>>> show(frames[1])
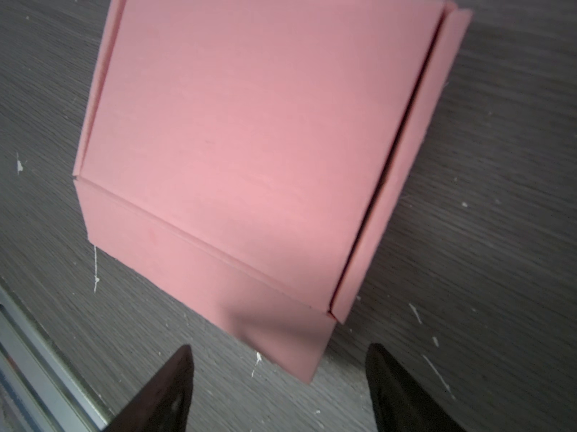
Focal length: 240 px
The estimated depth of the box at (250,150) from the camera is 9.3 cm.
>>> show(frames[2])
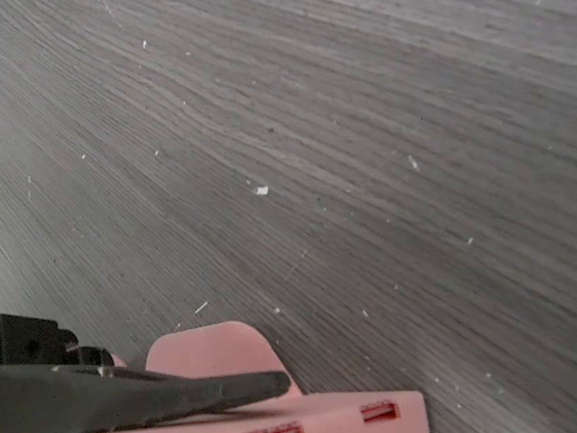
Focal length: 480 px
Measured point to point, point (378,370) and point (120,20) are 22.7 cm apart.
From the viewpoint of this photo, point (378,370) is 16.6 cm away.
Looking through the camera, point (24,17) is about 34.8 cm away.
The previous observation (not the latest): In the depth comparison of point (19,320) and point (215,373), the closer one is point (215,373).
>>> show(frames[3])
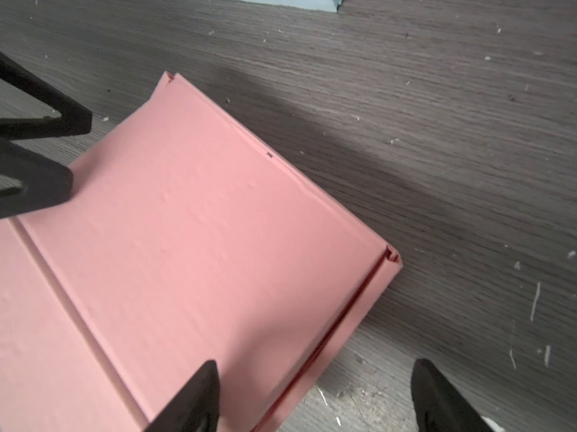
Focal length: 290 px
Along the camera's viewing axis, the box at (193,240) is 12.5 cm out.
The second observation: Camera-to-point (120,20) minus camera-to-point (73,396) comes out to 16.8 cm.
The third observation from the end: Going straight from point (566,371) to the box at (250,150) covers 14.6 cm.
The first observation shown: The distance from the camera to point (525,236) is 10.1 cm.
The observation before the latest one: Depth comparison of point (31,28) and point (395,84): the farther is point (31,28).
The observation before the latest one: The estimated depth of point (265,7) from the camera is 21.6 cm.
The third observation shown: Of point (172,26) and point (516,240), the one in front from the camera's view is point (516,240).
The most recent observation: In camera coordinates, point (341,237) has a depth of 11.1 cm.
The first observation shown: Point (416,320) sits 11.3 cm from the camera.
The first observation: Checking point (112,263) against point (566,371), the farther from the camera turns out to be point (112,263).
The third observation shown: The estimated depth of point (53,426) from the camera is 11.4 cm.
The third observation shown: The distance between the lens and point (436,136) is 14.2 cm.
